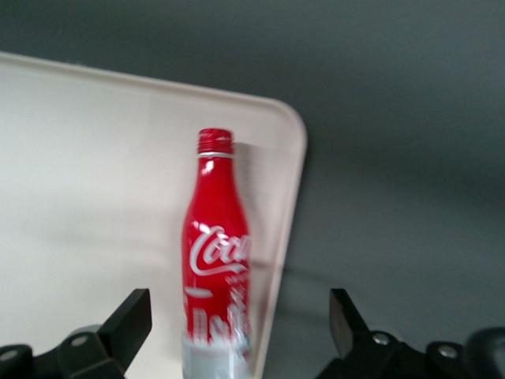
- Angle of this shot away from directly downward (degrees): 4°
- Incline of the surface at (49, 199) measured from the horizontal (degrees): 1°
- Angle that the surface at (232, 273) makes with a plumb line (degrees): 59°
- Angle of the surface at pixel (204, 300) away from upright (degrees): 82°
